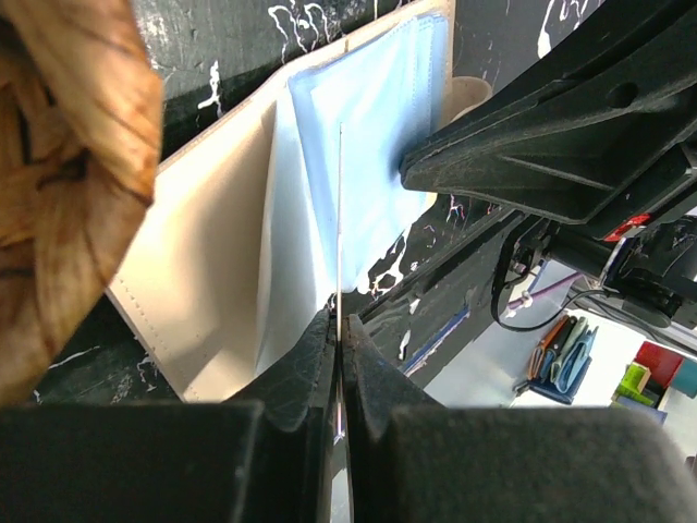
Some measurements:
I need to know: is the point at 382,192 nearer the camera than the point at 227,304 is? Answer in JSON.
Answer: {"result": false}
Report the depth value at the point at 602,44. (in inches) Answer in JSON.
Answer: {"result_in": 6.1}
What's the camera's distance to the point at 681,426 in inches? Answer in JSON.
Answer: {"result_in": 109.8}
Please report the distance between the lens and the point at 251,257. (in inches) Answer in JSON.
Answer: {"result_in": 5.9}
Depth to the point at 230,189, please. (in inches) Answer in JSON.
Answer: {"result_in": 5.2}
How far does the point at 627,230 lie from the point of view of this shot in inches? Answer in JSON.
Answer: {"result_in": 7.5}
